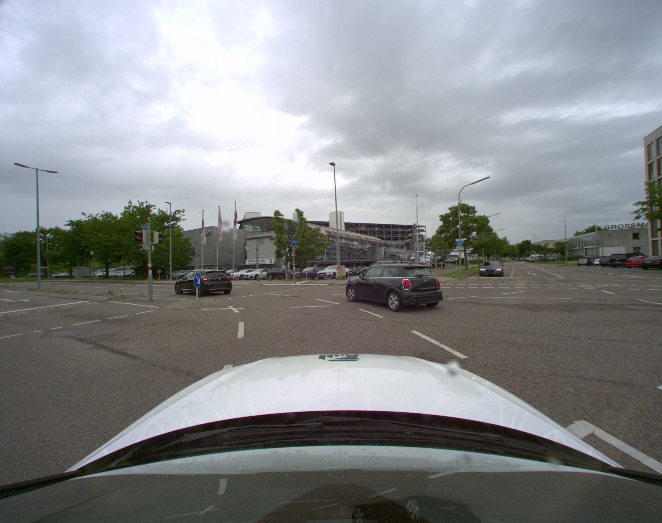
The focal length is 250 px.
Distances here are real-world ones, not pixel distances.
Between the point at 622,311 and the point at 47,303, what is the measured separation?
2327 cm

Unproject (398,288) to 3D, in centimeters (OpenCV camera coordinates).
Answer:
(181, 82, 720)

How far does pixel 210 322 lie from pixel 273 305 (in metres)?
2.72

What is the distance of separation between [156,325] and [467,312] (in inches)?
331

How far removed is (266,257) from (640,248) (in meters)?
88.4

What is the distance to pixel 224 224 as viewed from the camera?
97.0ft

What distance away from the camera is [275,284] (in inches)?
818

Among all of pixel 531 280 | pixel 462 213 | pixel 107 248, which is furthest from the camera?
pixel 107 248

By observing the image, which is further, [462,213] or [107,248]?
[107,248]

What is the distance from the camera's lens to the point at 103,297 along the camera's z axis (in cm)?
1285

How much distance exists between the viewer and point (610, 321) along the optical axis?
5.43 metres

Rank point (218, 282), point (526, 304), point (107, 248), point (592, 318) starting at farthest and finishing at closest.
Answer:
point (107, 248)
point (218, 282)
point (526, 304)
point (592, 318)

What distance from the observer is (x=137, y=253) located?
3561 centimetres

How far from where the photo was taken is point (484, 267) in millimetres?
22598

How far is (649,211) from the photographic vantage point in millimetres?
21833

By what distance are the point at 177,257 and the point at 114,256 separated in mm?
9856

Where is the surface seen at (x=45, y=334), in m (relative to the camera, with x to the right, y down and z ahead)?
(-7.22, 1.81, 6.15)

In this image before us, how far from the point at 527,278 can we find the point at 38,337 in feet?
84.6

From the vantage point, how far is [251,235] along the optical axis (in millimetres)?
52868

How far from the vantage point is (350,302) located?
919 cm

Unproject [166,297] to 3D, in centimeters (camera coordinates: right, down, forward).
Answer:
(-873, 192, 1277)

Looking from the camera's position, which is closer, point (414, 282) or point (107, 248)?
point (414, 282)

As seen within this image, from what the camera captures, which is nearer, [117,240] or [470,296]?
[470,296]
